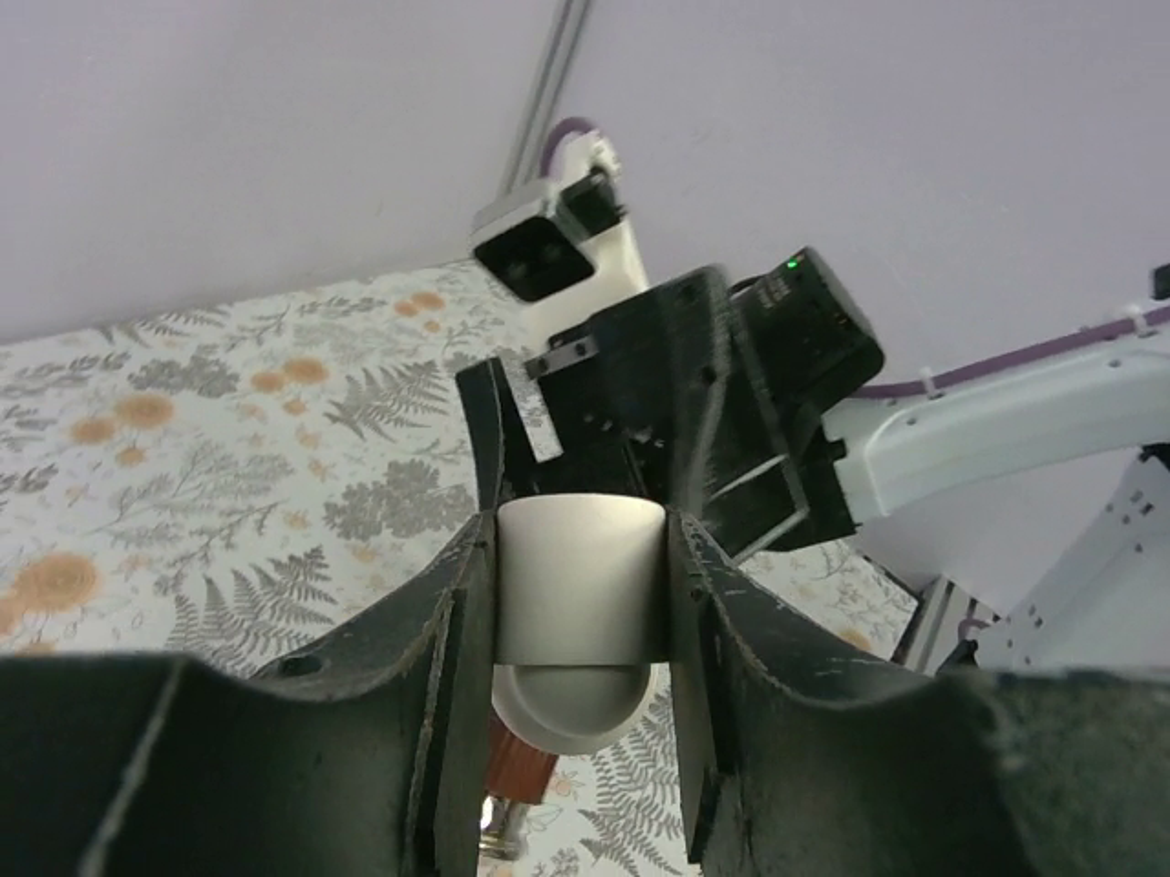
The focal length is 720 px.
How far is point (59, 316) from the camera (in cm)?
60.4
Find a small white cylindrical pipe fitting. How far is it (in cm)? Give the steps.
Location: (582, 567)
Edge pixels: (580, 494), (580, 753)
Size in the image = 753 - 494 = 259 px
True size ≈ 4.9 cm
Distance = focal length · true size / size in the image = 720 · 4.9 / 259 = 13.6 cm
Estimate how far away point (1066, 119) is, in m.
0.628
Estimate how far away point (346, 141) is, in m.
0.722
